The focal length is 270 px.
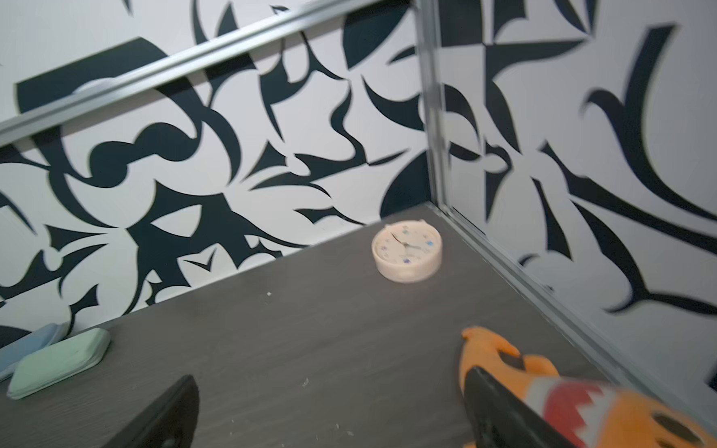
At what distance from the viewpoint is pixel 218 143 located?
522 mm

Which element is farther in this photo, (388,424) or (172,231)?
(172,231)

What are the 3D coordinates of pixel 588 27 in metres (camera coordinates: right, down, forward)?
(0.223, -0.179, 0.280)

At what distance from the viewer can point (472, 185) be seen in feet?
1.864

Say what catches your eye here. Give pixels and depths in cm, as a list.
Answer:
- round cream clock [407, 250]: 50.0 cm
- orange toy [614, 420]: 21.1 cm

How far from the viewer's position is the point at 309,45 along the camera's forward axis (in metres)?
0.486

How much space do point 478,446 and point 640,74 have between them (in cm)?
32.6

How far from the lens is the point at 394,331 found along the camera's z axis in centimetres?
41.4

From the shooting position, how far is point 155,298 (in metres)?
0.637

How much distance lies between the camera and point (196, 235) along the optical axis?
595 millimetres

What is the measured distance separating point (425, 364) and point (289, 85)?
1.610ft

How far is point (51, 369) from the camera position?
1.614 ft

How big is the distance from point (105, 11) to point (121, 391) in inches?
22.89

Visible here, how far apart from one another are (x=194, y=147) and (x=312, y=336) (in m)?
0.404

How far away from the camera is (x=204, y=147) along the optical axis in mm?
519

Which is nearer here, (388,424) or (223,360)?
(388,424)

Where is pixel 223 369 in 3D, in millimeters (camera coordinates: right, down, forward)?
(-219, 218, 427)

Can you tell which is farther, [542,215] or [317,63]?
[317,63]
